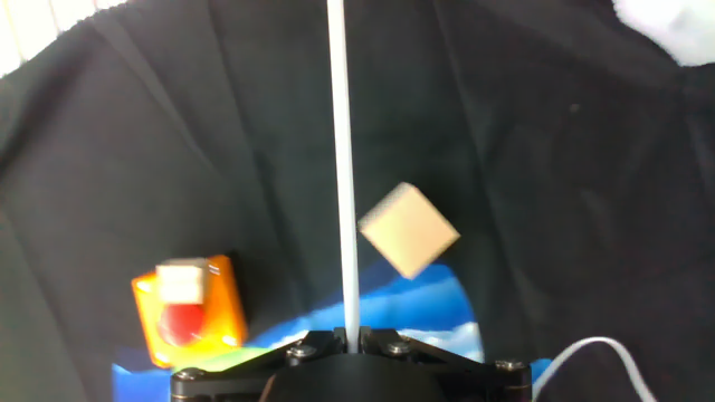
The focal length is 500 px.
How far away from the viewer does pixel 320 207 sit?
49.1cm

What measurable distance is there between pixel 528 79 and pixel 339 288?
0.275m

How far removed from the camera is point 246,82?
1.569 ft

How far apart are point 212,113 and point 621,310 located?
44.9 centimetres

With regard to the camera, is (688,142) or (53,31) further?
(688,142)

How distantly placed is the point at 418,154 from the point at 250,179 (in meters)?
0.164

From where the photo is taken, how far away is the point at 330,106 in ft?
1.587

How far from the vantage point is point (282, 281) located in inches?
19.46

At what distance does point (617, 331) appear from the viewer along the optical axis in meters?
0.514

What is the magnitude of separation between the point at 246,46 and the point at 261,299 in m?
0.243

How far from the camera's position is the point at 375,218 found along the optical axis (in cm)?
43.9

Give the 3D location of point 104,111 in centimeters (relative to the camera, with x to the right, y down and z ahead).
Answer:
(-23.9, -8.0, 47.3)

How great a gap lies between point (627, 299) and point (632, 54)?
0.798ft

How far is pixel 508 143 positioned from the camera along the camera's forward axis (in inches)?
19.47

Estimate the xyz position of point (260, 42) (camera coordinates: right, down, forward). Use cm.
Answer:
(-9.4, -14.5, 47.6)

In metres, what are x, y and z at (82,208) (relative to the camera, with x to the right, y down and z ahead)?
(-0.264, 0.011, 0.480)

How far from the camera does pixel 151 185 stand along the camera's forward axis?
48.1 cm

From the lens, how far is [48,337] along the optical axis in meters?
0.489

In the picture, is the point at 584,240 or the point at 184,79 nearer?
the point at 184,79

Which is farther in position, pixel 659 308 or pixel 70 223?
pixel 659 308

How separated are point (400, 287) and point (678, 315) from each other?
0.286 meters
